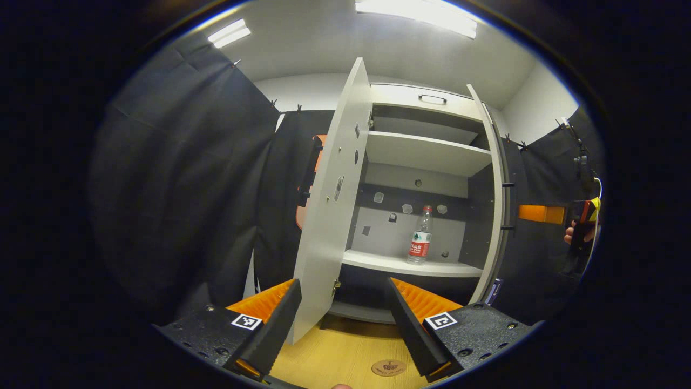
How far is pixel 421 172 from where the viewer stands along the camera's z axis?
2.331 ft

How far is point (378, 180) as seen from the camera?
74.6cm

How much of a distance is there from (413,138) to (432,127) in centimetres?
20.4

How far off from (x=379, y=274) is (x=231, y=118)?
1112 millimetres

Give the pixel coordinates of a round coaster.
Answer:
(388, 368)

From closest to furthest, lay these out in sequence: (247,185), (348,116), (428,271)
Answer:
(348,116) → (428,271) → (247,185)

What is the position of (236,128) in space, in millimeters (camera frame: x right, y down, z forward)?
(-568, -411, 714)

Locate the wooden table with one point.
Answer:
[334,354]

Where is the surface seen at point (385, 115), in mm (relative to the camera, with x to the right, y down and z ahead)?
(161, -361, 595)

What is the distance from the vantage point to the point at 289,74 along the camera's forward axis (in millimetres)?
1451

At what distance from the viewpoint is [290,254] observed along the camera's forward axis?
100.7cm

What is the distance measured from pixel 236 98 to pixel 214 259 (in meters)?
0.94

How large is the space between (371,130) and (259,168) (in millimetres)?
726

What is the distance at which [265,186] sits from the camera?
3.284 feet

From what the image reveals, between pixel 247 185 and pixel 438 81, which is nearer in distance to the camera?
pixel 247 185

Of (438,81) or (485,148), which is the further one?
(438,81)

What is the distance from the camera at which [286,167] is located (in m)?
1.06

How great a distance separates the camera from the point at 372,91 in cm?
54.5

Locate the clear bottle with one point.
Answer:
[420, 241]

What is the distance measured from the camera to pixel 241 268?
76.9cm
